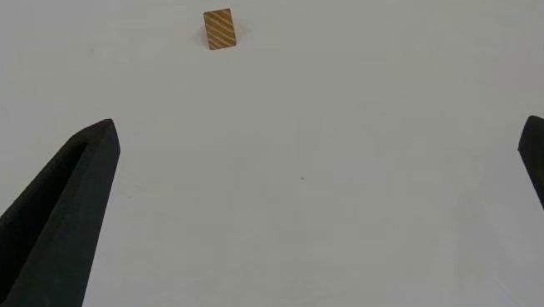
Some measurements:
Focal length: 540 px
1. Am I right that the small striped triangular block near (219, 27) is closer to the camera than the spot at pixel (321, 136), or not? Answer yes or no.
no
2. Tell me the distance between the camera and the spot at pixel (211, 32).
Close to 0.486 m.
3. Is the spot at pixel (29, 27) or the spot at pixel (541, 250) the nearer one?
the spot at pixel (541, 250)
4. Of the spot at pixel (187, 233) and the spot at pixel (148, 142), which lies nearer to the camera?
Looks like the spot at pixel (187, 233).
5. how far away is the spot at pixel (245, 49) from the camera in this shot
0.483 m from the camera.
6. how far between the small striped triangular block near (219, 27) and the spot at pixel (245, 49)
About 0.031 m apart.
7. Q: distance between the spot at pixel (321, 136) and the spot at pixel (29, 27)?
Looks like 0.336 m.
8. How far do you reckon the spot at pixel (211, 32) is from the spot at pixel (541, 250)?
Approximately 0.322 m.
